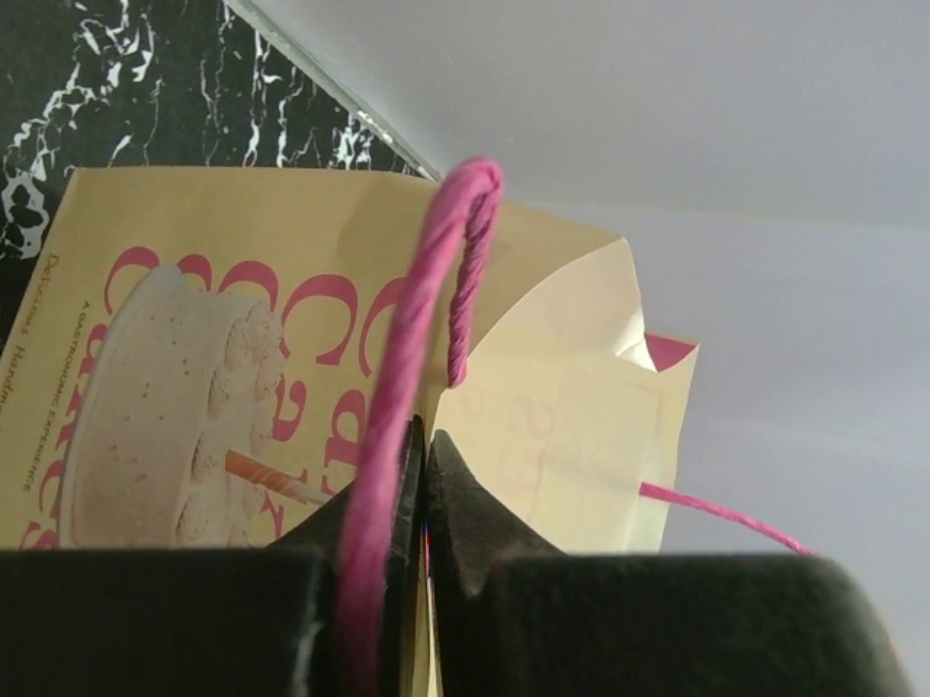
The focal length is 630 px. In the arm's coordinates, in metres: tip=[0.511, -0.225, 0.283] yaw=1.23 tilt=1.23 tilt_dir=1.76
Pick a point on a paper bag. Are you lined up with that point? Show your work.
Paper bag: at (170, 424)
Spot straight below the gripper: (320, 413)
Gap right in the image ≈ -0.002 m
Gap up in the image ≈ -0.012 m
Image right, in the arm's axes = (cos(yaw), sin(yaw)) = (cos(1.23), sin(1.23)) = (0.334, 0.942)
Image up, in the arm's axes = (-sin(yaw), cos(yaw)) = (-0.942, 0.334)
Move = gap right × image right + gap up × image up = -0.002 × (0.334, 0.942) + (-0.012) × (-0.942, 0.334) = (0.011, -0.006) m
Target = tip + move = (0.511, -0.225) + (0.011, -0.006) = (0.522, -0.231) m
Length of the move = √(0.011² + (-0.006)²) = 0.013 m
Lined up (within 0.02 m)? 0.013 < 0.02, so yes
